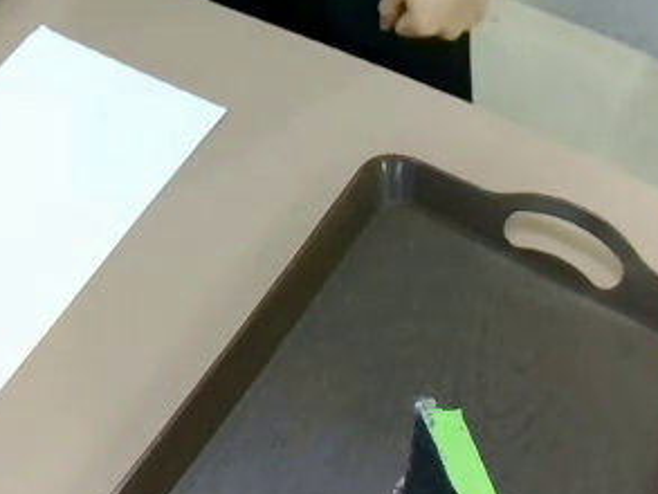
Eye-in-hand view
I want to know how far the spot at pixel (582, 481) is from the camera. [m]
0.451 m

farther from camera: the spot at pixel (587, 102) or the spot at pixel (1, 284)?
The spot at pixel (587, 102)

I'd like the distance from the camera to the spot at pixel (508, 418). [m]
0.473 m

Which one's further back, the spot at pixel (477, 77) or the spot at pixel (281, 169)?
The spot at pixel (477, 77)

